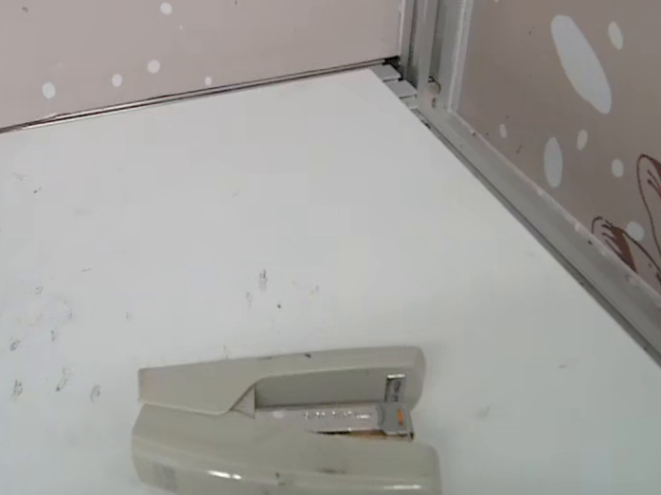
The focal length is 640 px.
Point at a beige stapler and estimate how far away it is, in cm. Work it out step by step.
Pixel: (283, 444)
Edges: (131, 451), (416, 437)
Size in the image = sqrt((416 - 131)**2 + (451 - 437)**2) = 285 px
Actual size ~ 9.3 cm
Distance = focal length * actual size / size in the image = 640 * 9.3 / 285 = 20.9 cm
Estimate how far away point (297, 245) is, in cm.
32.1
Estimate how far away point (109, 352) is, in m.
0.275
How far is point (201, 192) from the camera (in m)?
0.363
